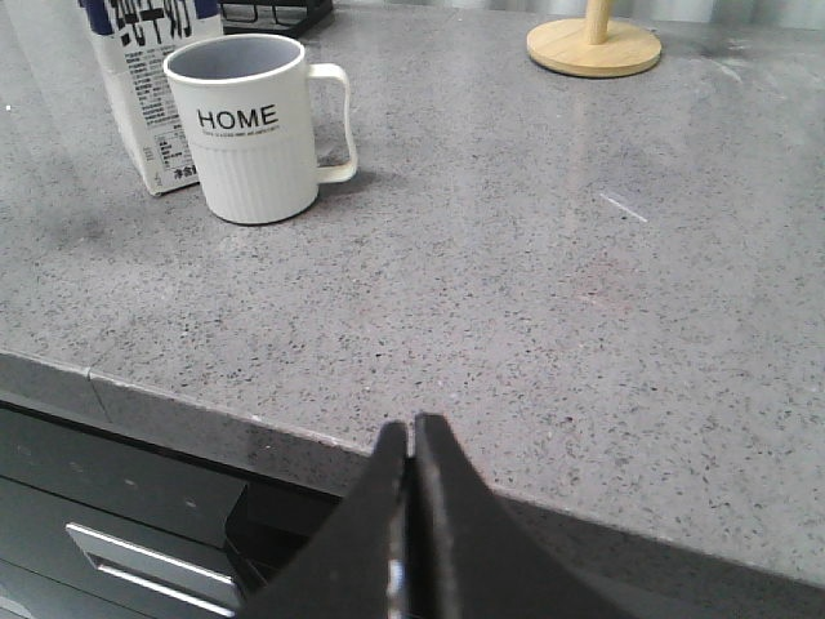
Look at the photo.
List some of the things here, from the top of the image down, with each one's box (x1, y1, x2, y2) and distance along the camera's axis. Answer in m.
white carton: [80, 0, 223, 195]; 0.382 m
round wooden stand: [527, 0, 661, 77]; 0.608 m
white mug: [164, 34, 357, 224]; 0.353 m

